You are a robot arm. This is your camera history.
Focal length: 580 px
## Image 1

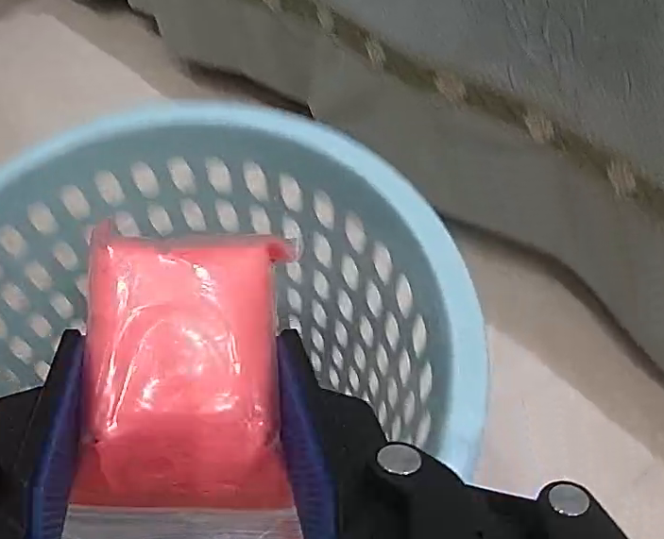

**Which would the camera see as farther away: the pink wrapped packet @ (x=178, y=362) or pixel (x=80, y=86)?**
That would be pixel (x=80, y=86).

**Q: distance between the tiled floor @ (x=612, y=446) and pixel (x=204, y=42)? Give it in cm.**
About 68.4 centimeters apart.

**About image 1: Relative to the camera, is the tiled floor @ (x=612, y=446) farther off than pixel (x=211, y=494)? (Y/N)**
Y

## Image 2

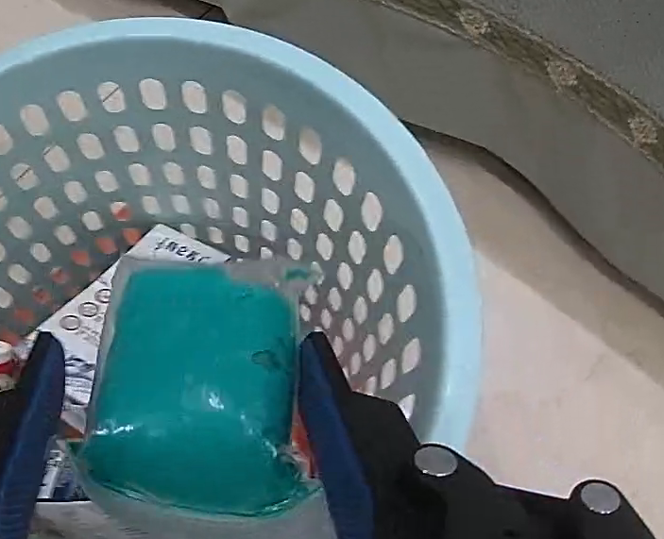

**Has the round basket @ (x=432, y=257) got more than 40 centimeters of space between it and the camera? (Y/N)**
N

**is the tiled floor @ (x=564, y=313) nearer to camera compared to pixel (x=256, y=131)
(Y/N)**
N

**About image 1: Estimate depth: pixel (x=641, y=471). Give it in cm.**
It's 47.9 centimeters away.

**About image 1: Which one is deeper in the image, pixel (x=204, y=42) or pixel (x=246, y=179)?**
I'd go with pixel (x=204, y=42).

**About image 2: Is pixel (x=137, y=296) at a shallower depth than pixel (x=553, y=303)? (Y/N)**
Y

